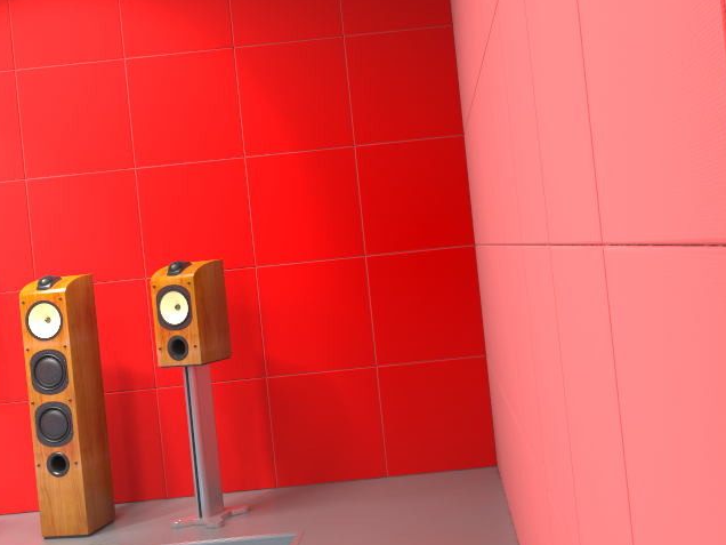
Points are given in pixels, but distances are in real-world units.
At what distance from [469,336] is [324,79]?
1333 mm

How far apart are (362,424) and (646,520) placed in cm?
367

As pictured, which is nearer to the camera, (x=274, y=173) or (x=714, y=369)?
(x=714, y=369)

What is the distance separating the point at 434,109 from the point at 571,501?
3119 mm

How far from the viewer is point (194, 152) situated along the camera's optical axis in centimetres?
462

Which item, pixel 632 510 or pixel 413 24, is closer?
pixel 632 510

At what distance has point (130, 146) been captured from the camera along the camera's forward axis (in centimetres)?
464

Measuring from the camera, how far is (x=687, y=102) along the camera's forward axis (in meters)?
0.65

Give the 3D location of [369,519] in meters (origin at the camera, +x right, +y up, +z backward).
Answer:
(0.03, -0.94, -3.92)

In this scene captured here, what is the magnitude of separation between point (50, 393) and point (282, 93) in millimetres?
1623

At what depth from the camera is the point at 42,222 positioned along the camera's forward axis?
468cm

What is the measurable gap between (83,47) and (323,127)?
1.15 metres

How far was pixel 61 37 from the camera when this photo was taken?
15.3 ft

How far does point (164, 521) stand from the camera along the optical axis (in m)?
4.26

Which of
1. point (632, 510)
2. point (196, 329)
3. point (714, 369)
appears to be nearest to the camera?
point (714, 369)

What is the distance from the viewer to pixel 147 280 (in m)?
4.65

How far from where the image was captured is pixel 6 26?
184 inches

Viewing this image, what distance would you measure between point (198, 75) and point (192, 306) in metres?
1.17

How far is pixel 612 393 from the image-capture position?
43.0 inches

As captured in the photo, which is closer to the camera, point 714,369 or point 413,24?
point 714,369

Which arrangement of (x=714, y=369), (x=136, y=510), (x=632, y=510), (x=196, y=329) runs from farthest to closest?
(x=136, y=510) > (x=196, y=329) > (x=632, y=510) > (x=714, y=369)

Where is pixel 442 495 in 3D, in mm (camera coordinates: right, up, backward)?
(326, -907, -4156)

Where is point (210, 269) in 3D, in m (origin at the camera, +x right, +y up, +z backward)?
(-0.62, 0.02, -4.17)
